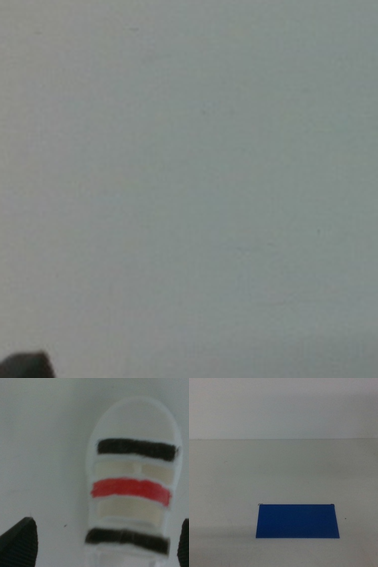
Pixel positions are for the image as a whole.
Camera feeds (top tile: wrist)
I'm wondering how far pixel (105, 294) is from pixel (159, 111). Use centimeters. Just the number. 13
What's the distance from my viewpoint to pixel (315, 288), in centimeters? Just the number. 33
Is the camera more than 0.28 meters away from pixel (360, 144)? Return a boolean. True
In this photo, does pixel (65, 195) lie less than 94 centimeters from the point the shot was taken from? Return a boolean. True
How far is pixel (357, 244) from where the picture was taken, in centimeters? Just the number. 35
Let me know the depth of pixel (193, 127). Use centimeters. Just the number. 43
